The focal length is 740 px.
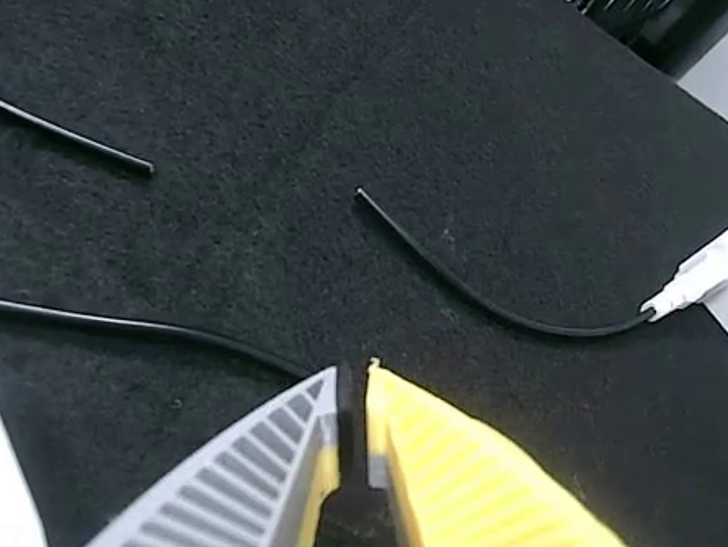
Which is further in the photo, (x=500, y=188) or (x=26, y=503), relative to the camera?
(x=500, y=188)

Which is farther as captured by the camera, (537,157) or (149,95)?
(537,157)

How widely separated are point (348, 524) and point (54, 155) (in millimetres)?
122

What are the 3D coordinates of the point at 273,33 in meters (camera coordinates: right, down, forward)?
(-0.033, -0.086, 0.267)

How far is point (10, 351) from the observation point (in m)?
0.169

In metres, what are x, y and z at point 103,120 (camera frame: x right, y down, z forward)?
(-0.074, -0.044, 0.214)

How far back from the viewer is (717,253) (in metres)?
0.282

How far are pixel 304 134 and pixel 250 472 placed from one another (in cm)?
15.8

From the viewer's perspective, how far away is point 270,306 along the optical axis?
0.205 metres

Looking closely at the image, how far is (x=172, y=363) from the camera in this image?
184mm

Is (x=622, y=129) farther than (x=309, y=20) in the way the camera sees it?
Yes

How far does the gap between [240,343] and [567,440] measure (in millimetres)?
105

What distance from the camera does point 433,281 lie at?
237 mm

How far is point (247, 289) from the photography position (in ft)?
0.671

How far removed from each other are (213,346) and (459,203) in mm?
111

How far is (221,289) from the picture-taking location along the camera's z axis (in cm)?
20.1

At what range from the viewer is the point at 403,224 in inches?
9.64
